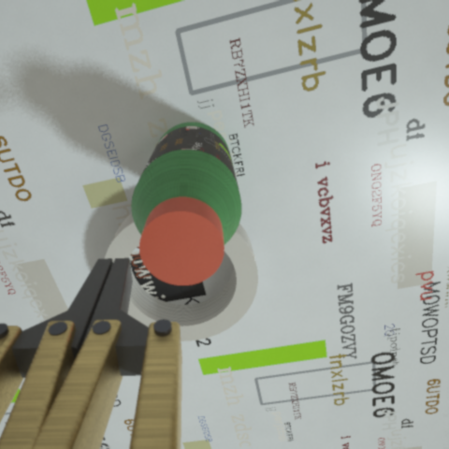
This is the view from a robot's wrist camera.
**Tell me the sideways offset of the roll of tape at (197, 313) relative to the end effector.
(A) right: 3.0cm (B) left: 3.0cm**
A

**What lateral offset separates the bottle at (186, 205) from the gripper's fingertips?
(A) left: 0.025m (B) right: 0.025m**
B

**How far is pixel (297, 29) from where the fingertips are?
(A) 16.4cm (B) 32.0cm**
A

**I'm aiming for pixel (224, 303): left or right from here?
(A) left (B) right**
B

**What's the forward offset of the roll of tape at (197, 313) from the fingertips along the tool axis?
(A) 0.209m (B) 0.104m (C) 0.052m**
B

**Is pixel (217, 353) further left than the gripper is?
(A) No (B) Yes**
A

